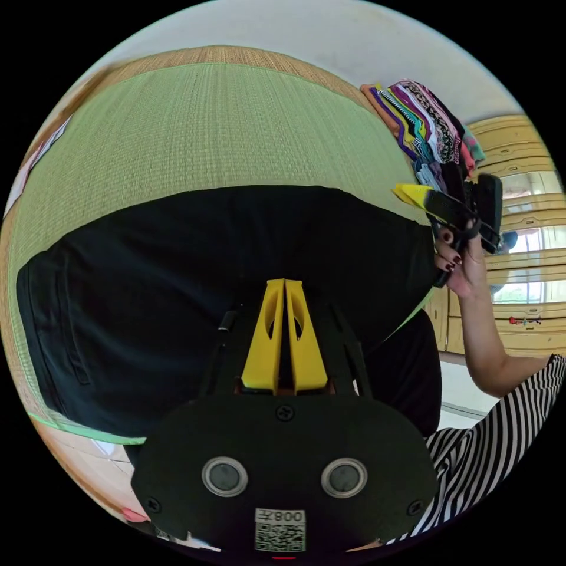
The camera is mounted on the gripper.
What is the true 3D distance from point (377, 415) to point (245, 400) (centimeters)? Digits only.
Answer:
4.7
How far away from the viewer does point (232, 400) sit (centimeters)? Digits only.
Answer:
4.9
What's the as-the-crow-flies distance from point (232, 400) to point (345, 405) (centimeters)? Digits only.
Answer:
4.0
